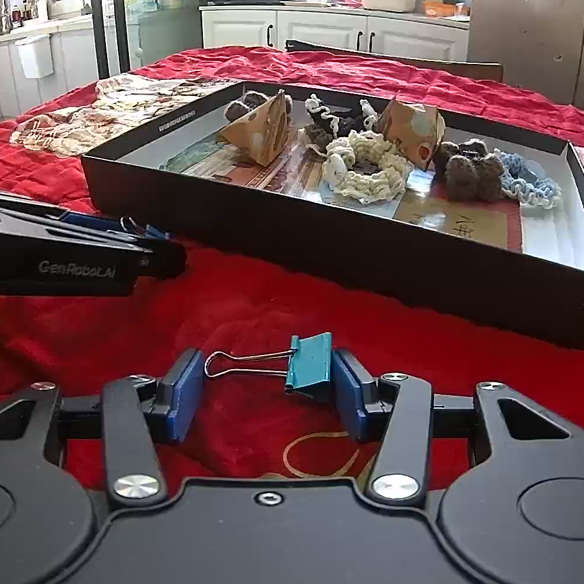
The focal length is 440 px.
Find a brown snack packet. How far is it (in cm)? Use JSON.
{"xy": [262, 134], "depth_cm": 31.3}
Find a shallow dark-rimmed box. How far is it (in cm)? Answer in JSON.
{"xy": [551, 283], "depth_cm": 16.3}
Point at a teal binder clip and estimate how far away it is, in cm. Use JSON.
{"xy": [307, 358], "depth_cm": 16.0}
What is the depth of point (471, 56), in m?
1.25
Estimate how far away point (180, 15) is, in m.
2.10
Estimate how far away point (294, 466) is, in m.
0.14
